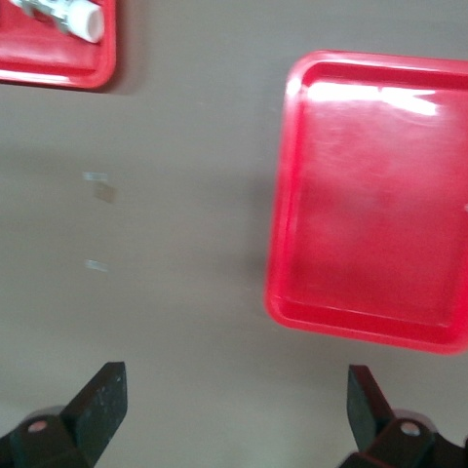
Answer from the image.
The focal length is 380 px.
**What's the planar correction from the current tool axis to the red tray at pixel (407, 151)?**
Correction is 177 mm right and 125 mm up.

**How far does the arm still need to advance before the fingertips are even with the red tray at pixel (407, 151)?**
287 mm along the approach axis.

